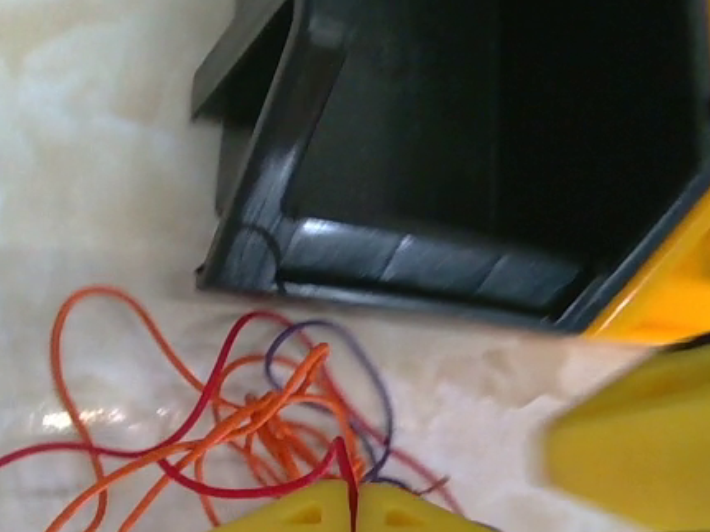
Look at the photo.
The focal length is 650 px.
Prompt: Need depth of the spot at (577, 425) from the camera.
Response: It's about 0.133 m away.

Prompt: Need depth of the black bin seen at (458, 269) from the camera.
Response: It's about 0.169 m away.

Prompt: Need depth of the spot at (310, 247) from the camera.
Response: It's about 0.146 m away.

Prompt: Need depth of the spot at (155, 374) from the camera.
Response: It's about 0.165 m away.

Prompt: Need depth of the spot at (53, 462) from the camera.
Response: It's about 0.150 m away.

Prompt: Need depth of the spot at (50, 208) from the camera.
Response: It's about 0.159 m away.

